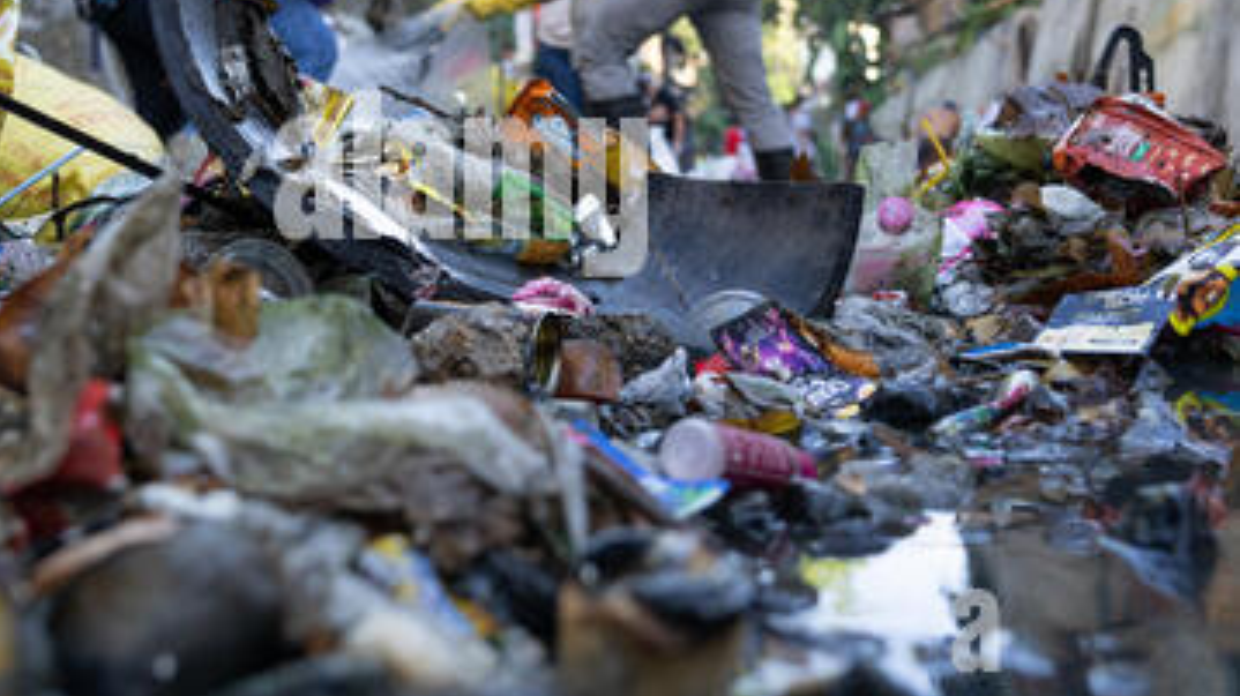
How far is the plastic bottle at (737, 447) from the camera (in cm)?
164.1
